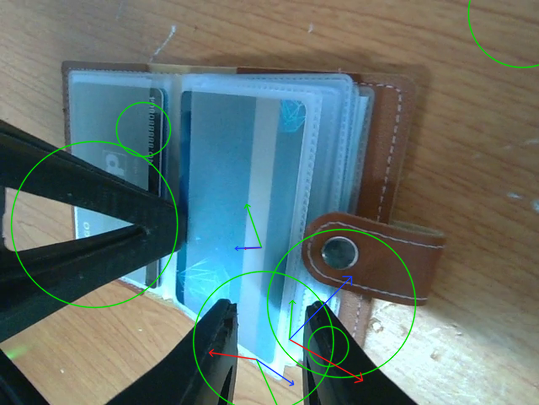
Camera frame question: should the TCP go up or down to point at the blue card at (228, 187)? up
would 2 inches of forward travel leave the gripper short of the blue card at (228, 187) no
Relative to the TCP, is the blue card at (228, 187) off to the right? no
